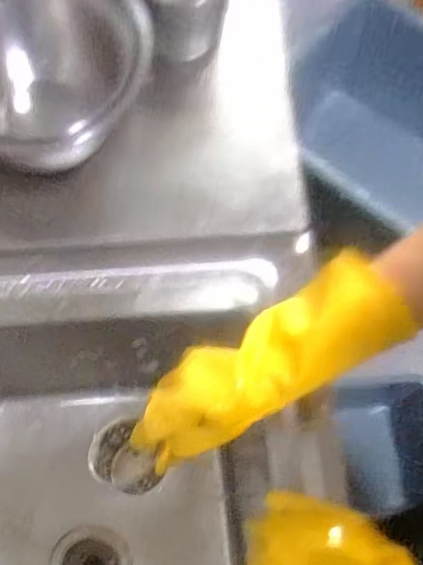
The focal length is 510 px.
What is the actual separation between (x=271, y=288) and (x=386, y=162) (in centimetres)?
59.2

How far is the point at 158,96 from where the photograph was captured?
0.655 metres

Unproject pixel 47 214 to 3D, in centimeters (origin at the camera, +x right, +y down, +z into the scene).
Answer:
(-18.1, -6.5, 58.3)

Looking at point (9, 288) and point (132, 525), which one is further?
point (132, 525)

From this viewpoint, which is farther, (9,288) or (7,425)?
(7,425)

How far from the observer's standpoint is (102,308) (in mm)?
517

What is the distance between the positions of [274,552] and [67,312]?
0.301m

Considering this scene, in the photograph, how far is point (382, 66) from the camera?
100.5 centimetres

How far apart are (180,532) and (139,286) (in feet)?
1.111

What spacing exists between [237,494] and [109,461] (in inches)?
10.06

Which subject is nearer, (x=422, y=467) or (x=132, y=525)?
(x=132, y=525)

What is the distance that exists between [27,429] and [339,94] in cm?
75.5

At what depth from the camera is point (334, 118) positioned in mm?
1050

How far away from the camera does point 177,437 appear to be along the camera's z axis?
40.9cm

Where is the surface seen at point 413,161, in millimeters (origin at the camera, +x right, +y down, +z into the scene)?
(332, -174, 1054)

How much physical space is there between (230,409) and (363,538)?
152 millimetres

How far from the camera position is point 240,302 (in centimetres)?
53.8

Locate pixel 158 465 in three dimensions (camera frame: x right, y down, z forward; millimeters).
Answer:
(-45, 156, 412)

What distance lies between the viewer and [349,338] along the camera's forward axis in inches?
16.00

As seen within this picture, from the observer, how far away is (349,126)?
104.3cm

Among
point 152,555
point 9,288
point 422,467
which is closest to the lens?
point 9,288

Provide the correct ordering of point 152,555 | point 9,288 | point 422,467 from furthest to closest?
point 422,467, point 152,555, point 9,288

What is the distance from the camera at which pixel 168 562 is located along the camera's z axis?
23.66 inches
